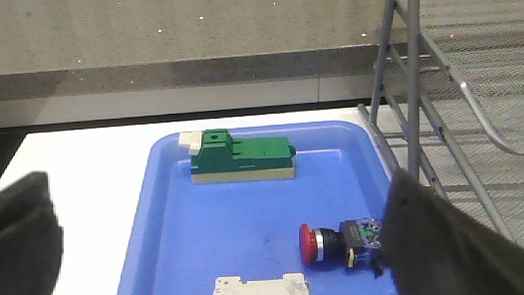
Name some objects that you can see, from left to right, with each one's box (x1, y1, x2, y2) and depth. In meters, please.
- white plastic part: [178, 131, 203, 155]; 0.548 m
- green plastic part: [191, 130, 296, 174]; 0.537 m
- black and red part: [299, 218, 381, 268]; 0.426 m

